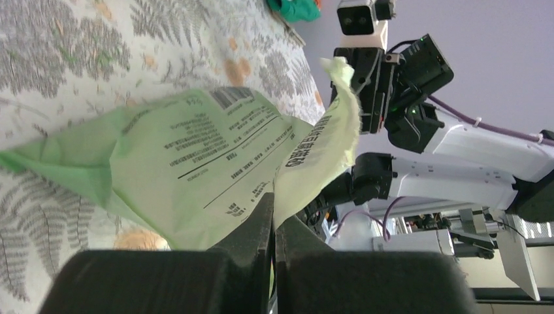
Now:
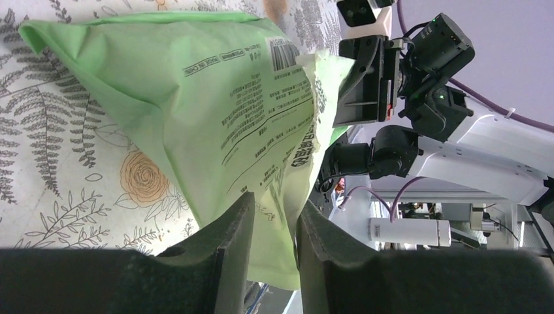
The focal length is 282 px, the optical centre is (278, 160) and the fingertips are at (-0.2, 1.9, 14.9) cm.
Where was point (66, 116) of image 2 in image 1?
[63, 221]
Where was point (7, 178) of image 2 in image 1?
[21, 282]
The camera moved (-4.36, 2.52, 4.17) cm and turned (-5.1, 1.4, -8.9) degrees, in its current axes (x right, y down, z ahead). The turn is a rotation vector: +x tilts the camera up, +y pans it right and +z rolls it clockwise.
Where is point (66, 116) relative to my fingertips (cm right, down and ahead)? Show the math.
Same point in image 1: (63, 221)
Lens distortion: small
Without the rotation = (63, 221) rotated by (5.1, -1.4, 8.9) degrees = (49, 162)
Shift in y = 162 - 116 = 46 px
Pixels from centre = 162 - 160 = 2 px
Depth = (focal length * move down - pixels from centre * move ahead) / shift = (282 * 2.52 - 2 * 4.17) / 46 = (710.64 - 8.34) / 46 = 702.3 / 46 = 15.3 cm
Right of the camera ~ -11.7 cm
Down from the camera ~ -2.4 cm
From the fingertips = (right, down, depth) - fingertips = (-11.7, -2.4, 15.3) - (-0.2, 1.9, 14.9) = (-11.5, -4.3, 0.4) cm
Would the fingertips close on that exact spot? no
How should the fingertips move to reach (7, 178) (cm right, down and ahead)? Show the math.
Same point in image 1: (21, 282)
Lens distortion: small
Without the rotation = (21, 282) rotated by (5.1, -1.4, 8.9) degrees = (2, 215)
Shift in y = 215 - 178 = 37 px
Pixels from centre = 215 - 160 = 55 px
Depth = (focal length * move down - pixels from centre * move ahead) / shift = (282 * 2.52 - 55 * 4.17) / 37 = (710.64 - 229.35) / 37 = 481.29 / 37 = 13.0 cm
Right of the camera ~ -12.7 cm
Down from the camera ~ 0.8 cm
From the fingertips = (right, down, depth) - fingertips = (-12.7, 0.8, 13.0) - (-0.2, 1.9, 14.9) = (-12.5, -1.1, -1.9) cm
Would the fingertips close on that exact spot? no
